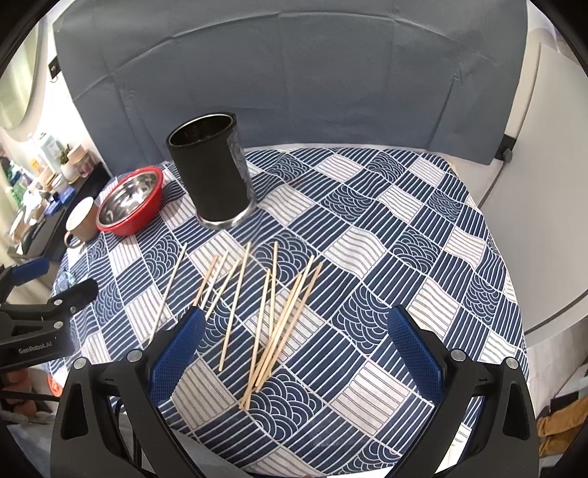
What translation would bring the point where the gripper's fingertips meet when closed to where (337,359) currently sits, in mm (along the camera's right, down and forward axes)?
(51, 99, 110)

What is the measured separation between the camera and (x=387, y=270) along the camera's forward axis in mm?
303

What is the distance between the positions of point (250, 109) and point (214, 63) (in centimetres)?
13.2

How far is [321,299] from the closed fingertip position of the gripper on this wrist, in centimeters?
16.6

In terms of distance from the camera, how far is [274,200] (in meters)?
0.39

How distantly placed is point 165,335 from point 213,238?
0.29 m

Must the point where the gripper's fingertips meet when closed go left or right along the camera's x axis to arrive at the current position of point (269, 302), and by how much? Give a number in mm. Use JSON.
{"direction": "left", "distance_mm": 33}

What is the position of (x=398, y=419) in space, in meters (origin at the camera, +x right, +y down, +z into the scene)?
(0.124, 0.206, 0.186)

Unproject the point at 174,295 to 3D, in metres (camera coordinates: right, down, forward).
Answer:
(-0.177, 0.075, 0.299)

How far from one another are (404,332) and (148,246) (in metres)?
0.41

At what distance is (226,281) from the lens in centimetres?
30.5

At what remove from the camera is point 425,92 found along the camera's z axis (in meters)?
0.34

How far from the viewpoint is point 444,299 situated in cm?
26.8

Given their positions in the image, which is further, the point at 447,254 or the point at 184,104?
the point at 184,104

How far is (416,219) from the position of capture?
0.35m

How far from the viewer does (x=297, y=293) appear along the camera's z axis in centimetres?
28.7

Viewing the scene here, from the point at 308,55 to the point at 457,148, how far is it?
1.401ft

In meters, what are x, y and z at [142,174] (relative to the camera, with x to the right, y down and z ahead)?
(-0.335, -0.157, 0.405)

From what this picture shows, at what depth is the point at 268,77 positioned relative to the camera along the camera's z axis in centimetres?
34.9

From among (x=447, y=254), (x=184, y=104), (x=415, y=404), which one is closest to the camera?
(x=415, y=404)

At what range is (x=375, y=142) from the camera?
1.529 feet

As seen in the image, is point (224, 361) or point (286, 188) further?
point (286, 188)

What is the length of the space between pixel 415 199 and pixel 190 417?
0.50 m

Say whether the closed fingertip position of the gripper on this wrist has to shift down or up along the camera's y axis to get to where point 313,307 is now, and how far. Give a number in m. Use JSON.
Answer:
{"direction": "down", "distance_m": 0.044}

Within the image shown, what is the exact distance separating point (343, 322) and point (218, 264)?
199 mm

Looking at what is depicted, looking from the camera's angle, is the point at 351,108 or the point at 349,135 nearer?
the point at 351,108

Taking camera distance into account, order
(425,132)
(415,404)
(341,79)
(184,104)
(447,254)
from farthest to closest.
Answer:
(425,132) > (184,104) > (341,79) > (447,254) > (415,404)
